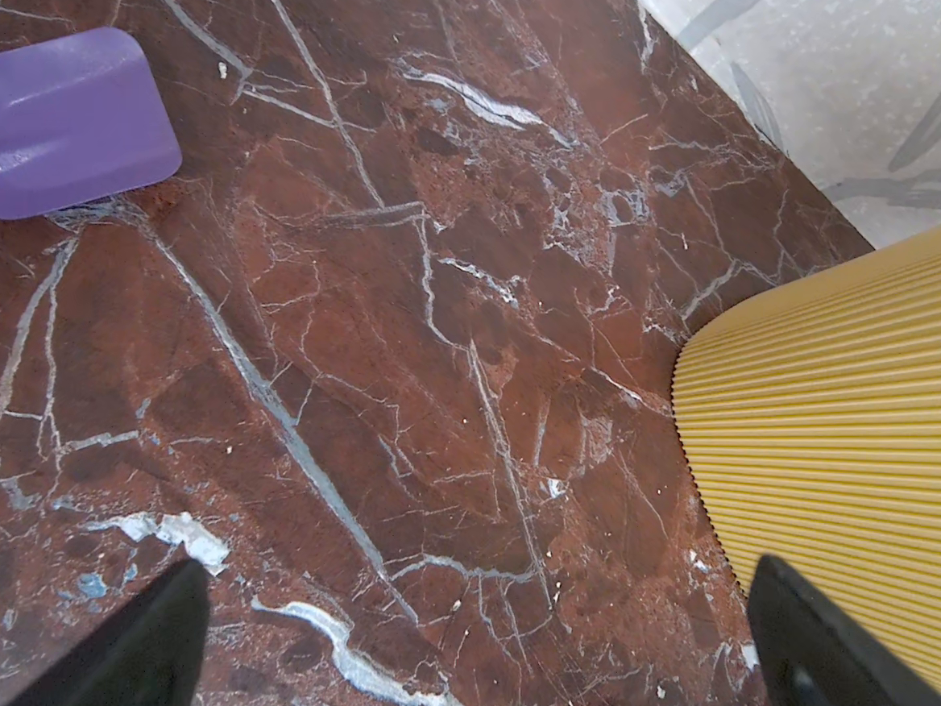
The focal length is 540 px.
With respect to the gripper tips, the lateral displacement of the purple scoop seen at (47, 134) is 0.18 metres left.
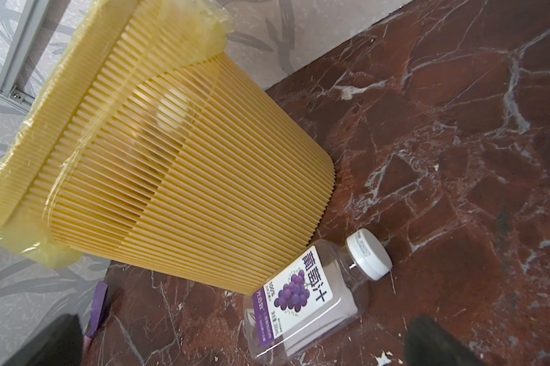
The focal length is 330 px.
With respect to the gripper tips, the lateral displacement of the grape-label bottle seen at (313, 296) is 0.07 metres right.
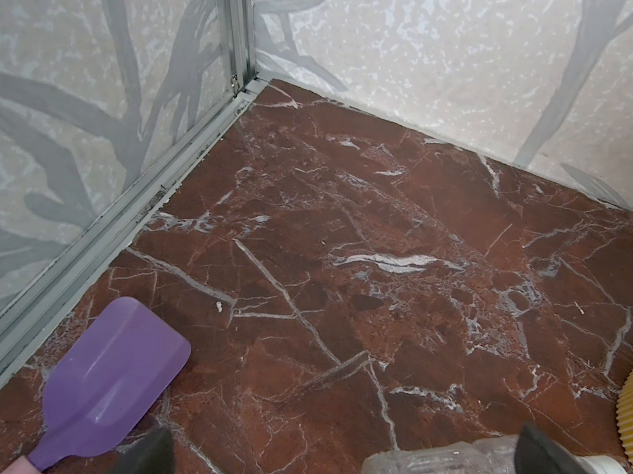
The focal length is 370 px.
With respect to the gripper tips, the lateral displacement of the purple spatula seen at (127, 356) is 0.14 metres left.
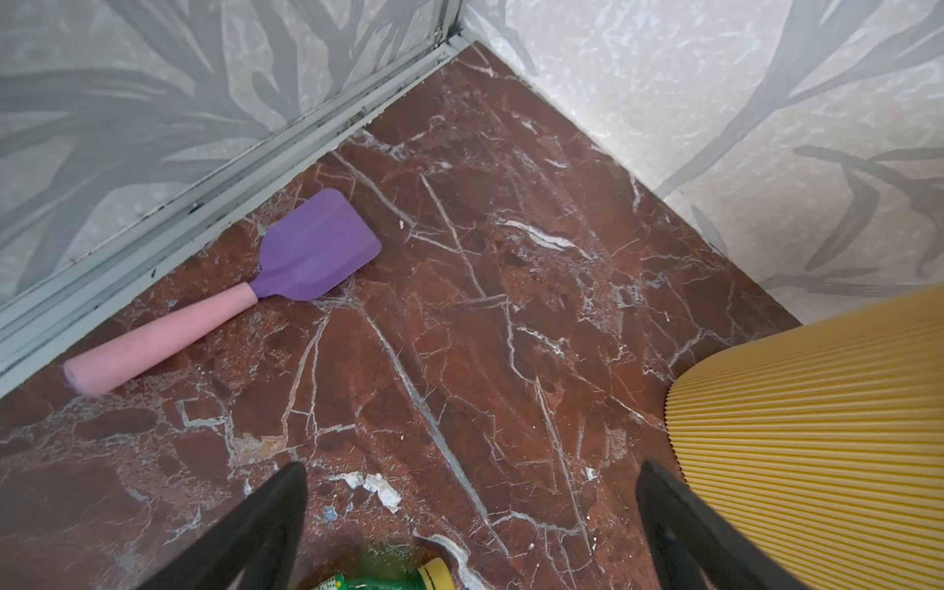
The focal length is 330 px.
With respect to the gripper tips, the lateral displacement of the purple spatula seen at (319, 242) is 0.12 metres left.
